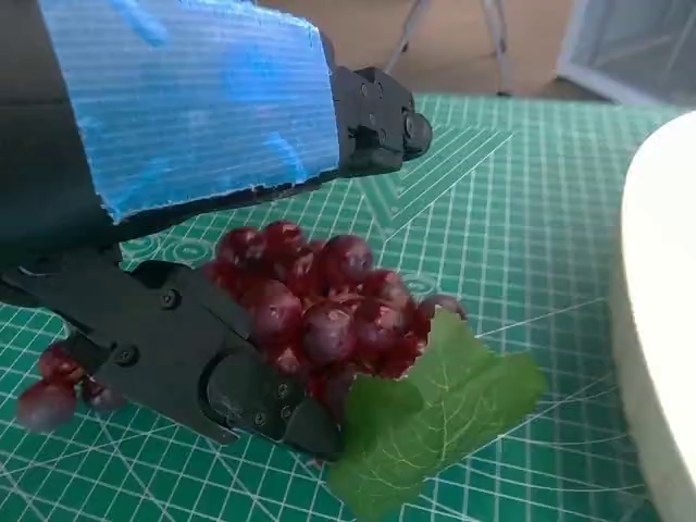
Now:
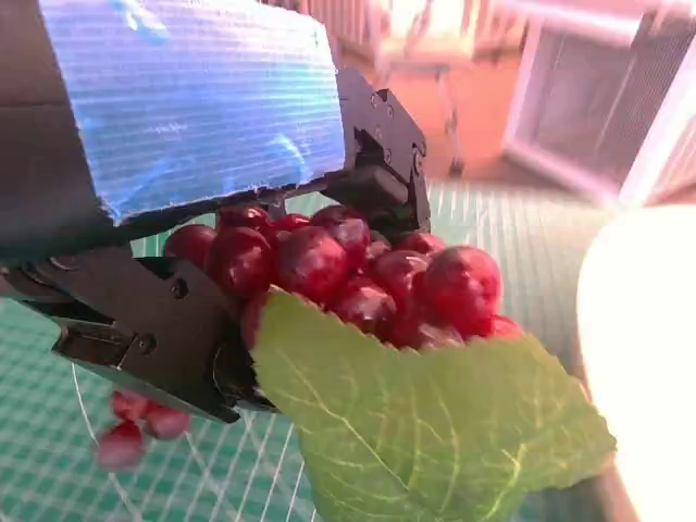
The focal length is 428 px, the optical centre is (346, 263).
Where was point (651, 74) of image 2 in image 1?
out of view
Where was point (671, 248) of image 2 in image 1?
out of view
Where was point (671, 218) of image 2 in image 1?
out of view
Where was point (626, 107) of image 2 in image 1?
out of view
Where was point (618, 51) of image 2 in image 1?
out of view
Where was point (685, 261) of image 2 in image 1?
out of view
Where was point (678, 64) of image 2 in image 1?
out of view
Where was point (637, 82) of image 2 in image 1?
out of view
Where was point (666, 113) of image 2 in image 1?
out of view
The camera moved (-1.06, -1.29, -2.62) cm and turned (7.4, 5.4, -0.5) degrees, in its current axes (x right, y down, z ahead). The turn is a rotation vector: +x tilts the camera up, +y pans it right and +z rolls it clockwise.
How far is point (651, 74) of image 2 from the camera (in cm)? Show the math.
Same point in image 1: out of view, so can't triangulate
Depth ≈ 148.6 cm
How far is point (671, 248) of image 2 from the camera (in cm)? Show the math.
Same point in image 1: out of view, so can't triangulate
Depth ≈ 22.5 cm
